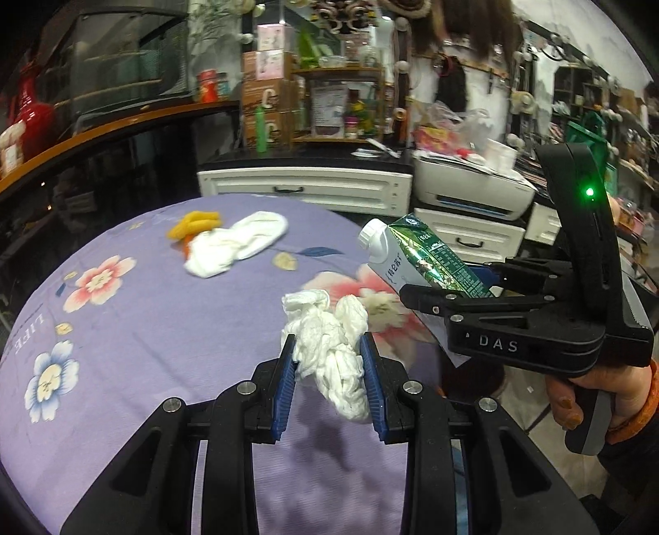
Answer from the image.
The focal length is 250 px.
Q: how far the crumpled white tissue at (330, 342) from pixel (304, 86)
A: 111.9 centimetres
Q: Between pixel (225, 294) and pixel (378, 333), what's the distance?
A: 18.0 centimetres
Q: Which is further off, the crumpled white tissue at (330, 342) or pixel (378, 333)?
A: pixel (378, 333)
Q: What's the distance from my viewpoint to pixel (225, 294)?
A: 28.1 centimetres
Q: camera distance: pixel (491, 227) less than pixel (424, 302)? (yes/no)
A: no
Q: How far are pixel (399, 476) and pixel (503, 256) from each other?
A: 89.8 centimetres
Q: Estimate the extra distance from the camera to pixel (304, 86) compared with pixel (399, 476).
A: 71.9 centimetres
